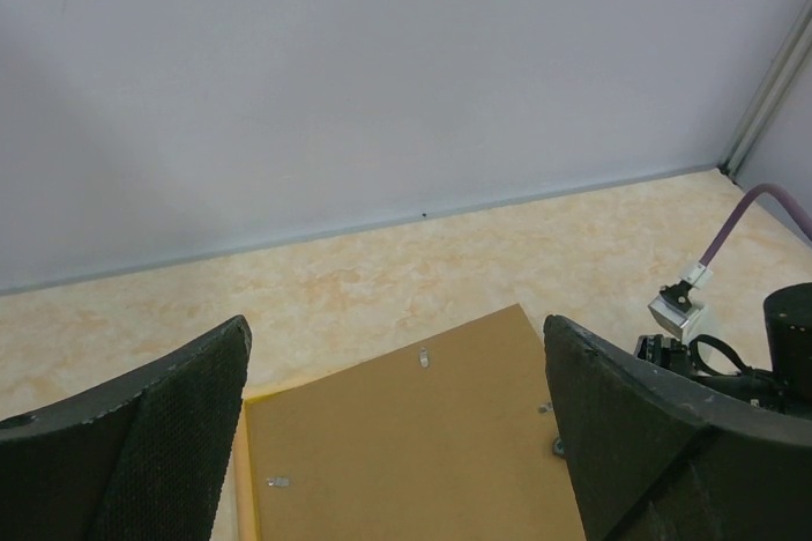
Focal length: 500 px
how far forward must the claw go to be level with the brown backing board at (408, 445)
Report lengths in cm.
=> 10.2 centimeters
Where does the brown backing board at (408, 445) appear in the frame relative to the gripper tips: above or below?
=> below
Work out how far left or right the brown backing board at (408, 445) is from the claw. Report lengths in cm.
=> 1.1 centimeters right
